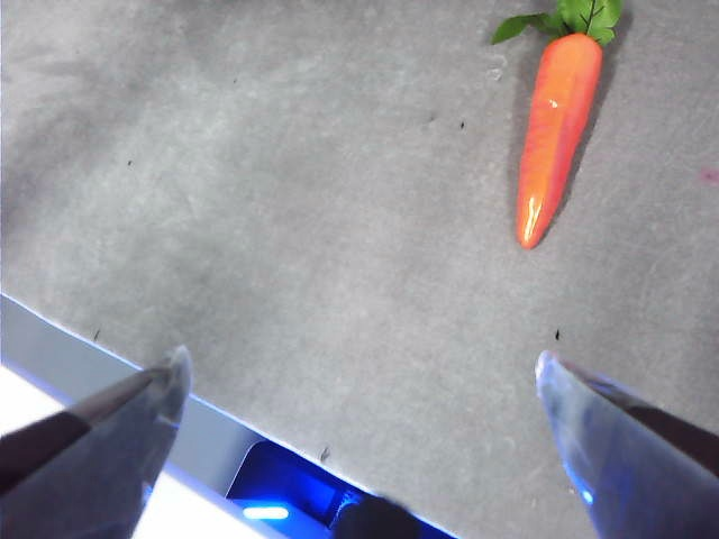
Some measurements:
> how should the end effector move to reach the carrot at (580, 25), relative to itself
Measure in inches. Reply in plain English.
5.6 inches right, 4.0 inches up and 10.2 inches forward, relative to the hand.
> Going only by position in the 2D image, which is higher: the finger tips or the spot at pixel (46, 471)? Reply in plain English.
The finger tips are higher in the 2D image.
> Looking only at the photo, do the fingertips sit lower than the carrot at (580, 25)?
Yes.
